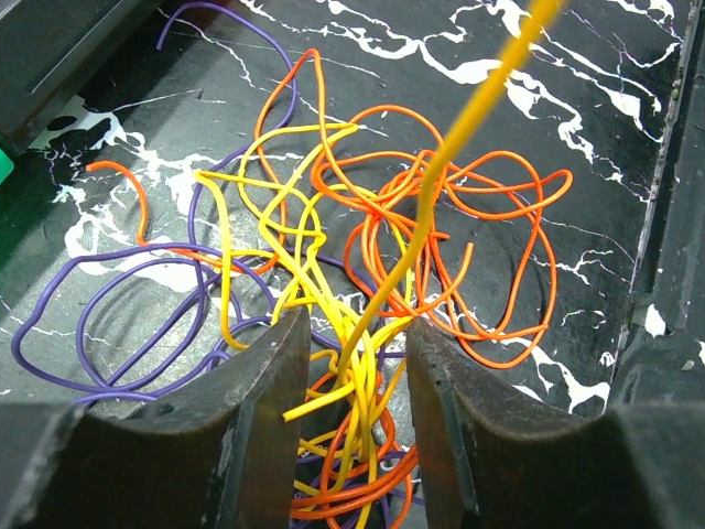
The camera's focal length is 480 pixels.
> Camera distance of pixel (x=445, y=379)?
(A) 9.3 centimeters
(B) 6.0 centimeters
A
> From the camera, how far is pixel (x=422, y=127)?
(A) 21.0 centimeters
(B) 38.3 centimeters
A
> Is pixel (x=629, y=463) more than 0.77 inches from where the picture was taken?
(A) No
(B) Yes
B
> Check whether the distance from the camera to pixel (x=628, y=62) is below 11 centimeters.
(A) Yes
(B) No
B
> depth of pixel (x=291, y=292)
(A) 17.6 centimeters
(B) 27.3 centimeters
A
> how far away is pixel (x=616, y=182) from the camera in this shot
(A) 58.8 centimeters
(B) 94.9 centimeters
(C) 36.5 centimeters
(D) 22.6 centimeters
D
